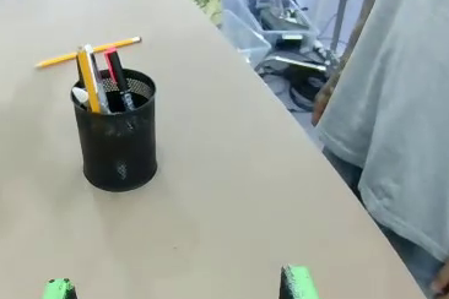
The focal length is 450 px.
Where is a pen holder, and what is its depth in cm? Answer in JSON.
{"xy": [118, 140], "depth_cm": 40.5}
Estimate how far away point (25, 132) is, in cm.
51.8
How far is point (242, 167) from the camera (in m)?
0.479
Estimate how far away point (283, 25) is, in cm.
236.9
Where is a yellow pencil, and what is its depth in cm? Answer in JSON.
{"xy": [135, 39], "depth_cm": 67.8}
